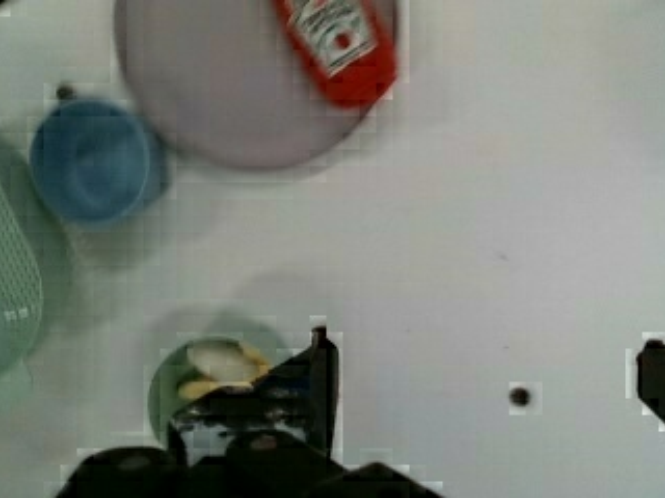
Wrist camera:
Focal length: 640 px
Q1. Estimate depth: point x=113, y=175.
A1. Around 53.8 cm.

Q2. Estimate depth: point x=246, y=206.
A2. Around 56.4 cm.

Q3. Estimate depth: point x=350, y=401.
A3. Around 56.5 cm.

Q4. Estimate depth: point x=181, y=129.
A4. Around 54.2 cm.

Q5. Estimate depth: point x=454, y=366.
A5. Around 57.1 cm.

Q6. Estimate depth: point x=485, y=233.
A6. Around 57.2 cm.

